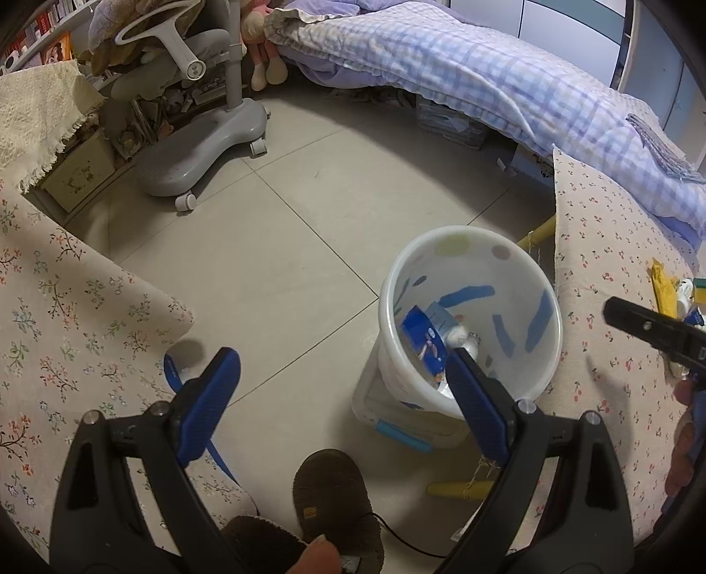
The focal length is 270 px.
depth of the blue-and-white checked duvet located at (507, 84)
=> ~41 centimeters.
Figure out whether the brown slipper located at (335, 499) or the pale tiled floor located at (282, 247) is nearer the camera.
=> The brown slipper.
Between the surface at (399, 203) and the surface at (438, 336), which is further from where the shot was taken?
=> The surface at (399, 203).
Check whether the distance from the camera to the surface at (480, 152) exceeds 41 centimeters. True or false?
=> True.
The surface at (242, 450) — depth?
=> ~41 centimeters.
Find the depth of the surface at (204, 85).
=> ~100 centimeters.
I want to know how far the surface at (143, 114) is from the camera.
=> ~87 centimeters.
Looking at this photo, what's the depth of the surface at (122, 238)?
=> ~70 centimeters.
